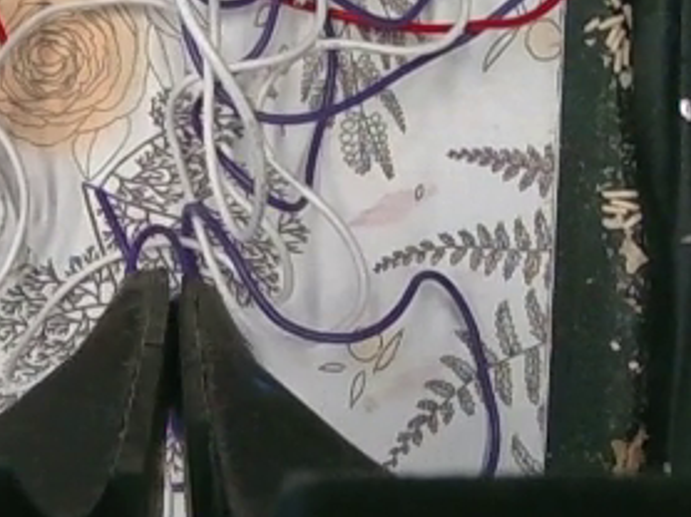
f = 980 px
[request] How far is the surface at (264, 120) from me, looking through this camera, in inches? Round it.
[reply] 8
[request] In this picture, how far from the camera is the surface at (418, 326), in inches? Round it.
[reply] 8
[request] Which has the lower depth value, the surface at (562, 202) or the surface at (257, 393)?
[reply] surface at (257, 393)
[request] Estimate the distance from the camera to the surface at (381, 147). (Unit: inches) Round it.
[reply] 8
